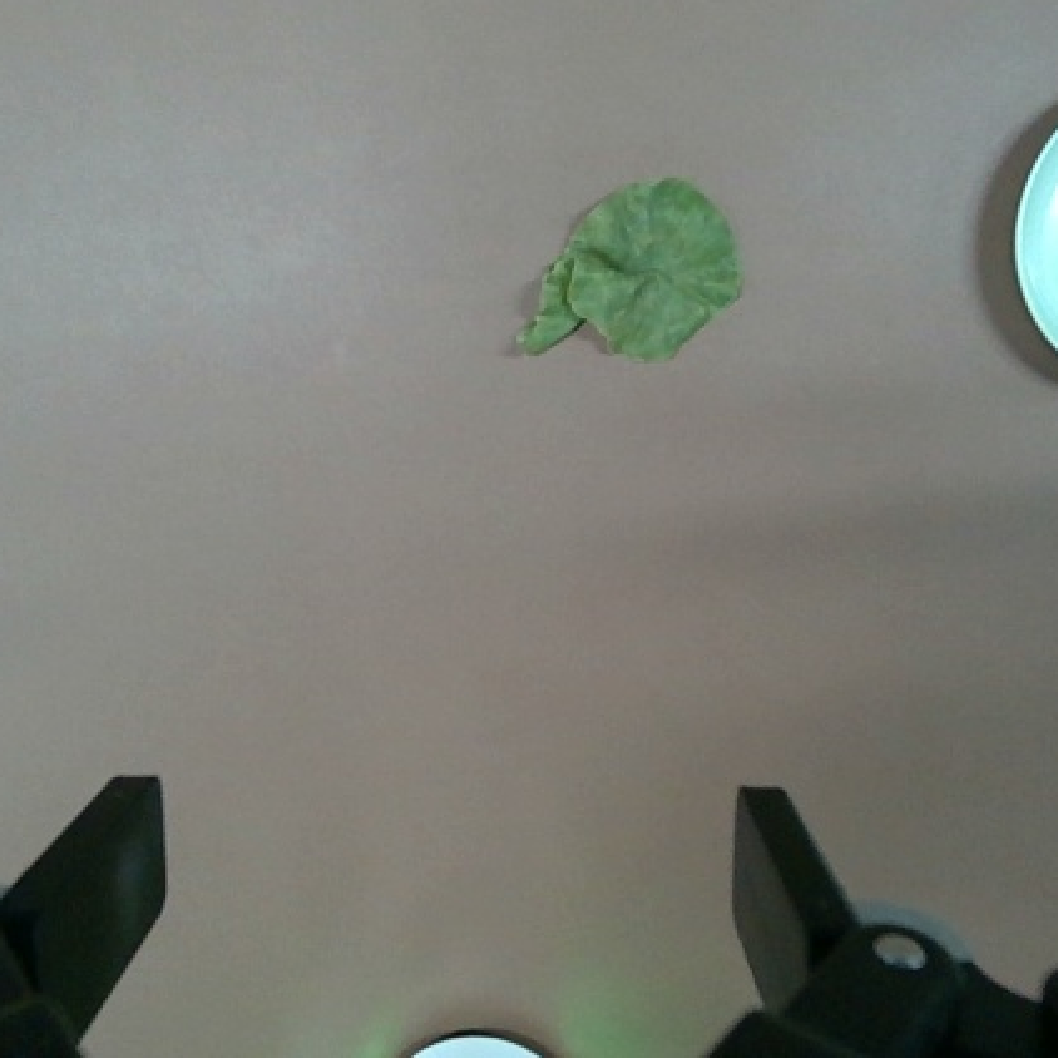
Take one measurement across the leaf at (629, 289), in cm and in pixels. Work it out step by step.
Real span ≈ 10.1 cm
Edge pixels: (576, 229), (681, 347)
Span in the image = √((681 − 576)² + (347 − 229)²) = 158 px
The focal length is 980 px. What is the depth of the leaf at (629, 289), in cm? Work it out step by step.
Distance from the camera = focal length × real span / span in the image = 980 × 10.1 / 158 = 62.6 cm
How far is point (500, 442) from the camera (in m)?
0.646
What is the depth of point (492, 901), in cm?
70.4
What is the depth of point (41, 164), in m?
0.617
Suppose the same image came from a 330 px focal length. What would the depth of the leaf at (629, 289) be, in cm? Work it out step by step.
Distance from the camera = focal length × real span / span in the image = 330 × 10.1 / 158 = 21.1 cm
